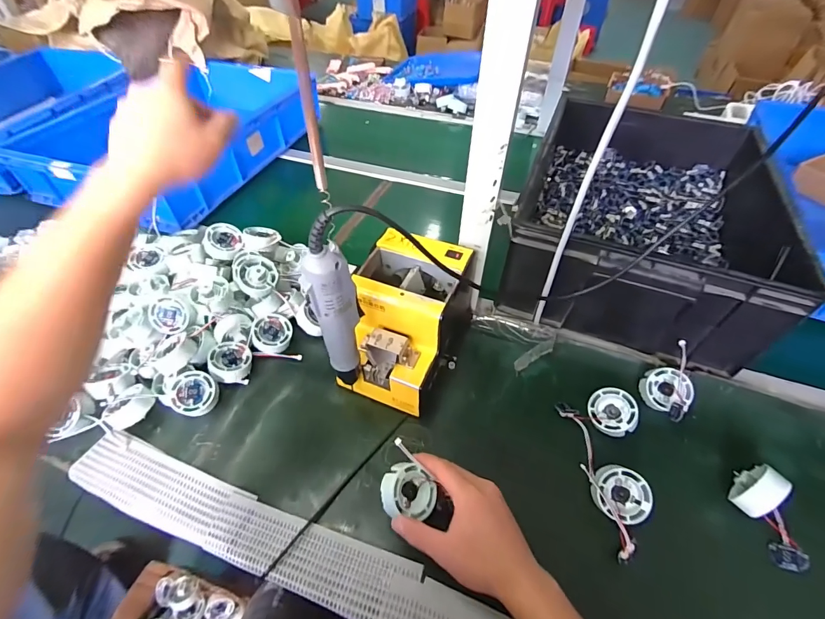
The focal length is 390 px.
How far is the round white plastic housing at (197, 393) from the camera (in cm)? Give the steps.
Edges: (168, 393), (219, 393)
Actual size ~ 6.6 cm
Size in the image = 219 - 168 = 51 px
Depth = focal length * actual size / size in the image = 390 * 6.6 / 51 = 50.5 cm
